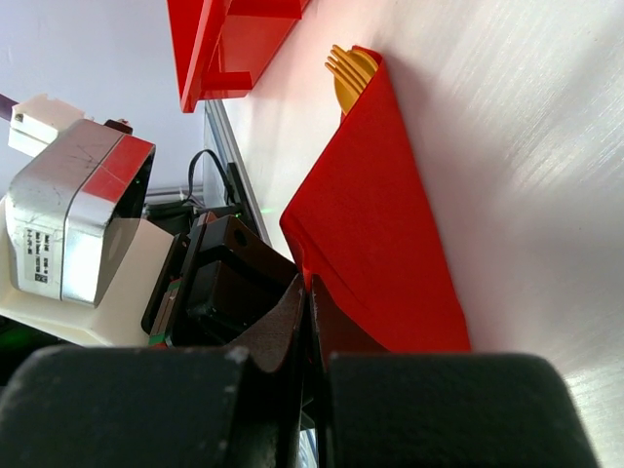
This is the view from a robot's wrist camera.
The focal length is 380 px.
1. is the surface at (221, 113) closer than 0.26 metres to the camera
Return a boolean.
False
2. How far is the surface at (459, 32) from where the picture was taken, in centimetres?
16.0 centimetres.
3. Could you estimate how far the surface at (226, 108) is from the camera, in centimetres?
57.4 centimetres.
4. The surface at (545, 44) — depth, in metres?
0.128 metres.
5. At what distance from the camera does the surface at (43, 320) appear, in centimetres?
10.8 centimetres.
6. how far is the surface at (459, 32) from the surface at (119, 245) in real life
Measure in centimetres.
15.8 centimetres.
